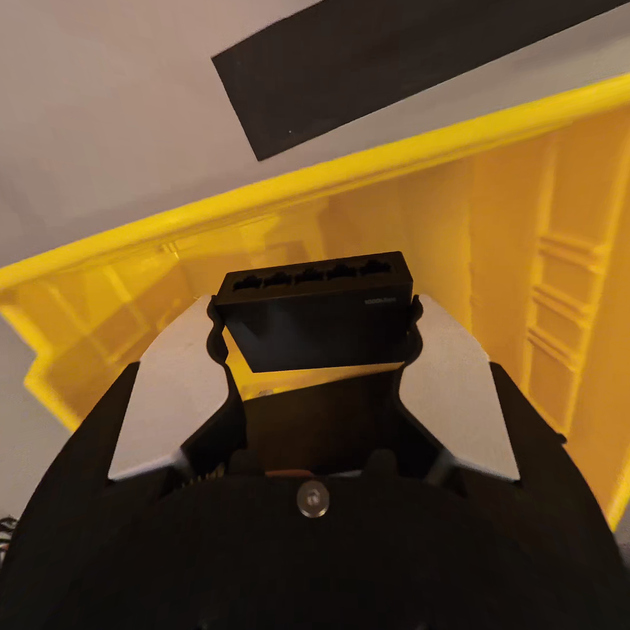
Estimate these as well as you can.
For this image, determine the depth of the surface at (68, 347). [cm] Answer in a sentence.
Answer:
The surface at (68, 347) lies at roughly 10.5 centimetres from the camera.
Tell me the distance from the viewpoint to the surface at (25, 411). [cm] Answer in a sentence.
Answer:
The surface at (25, 411) is at a depth of 32.8 centimetres.
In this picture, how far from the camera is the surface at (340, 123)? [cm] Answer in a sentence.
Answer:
The z-distance from the camera to the surface at (340, 123) is 14.1 centimetres.
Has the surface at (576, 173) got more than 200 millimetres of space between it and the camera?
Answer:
No.
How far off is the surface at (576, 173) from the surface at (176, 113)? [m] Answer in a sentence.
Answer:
The Euclidean distance from the surface at (176, 113) to the surface at (576, 173) measures 0.182 metres.
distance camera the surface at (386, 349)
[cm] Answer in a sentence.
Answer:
The surface at (386, 349) appears at a camera distance of 13.0 centimetres.
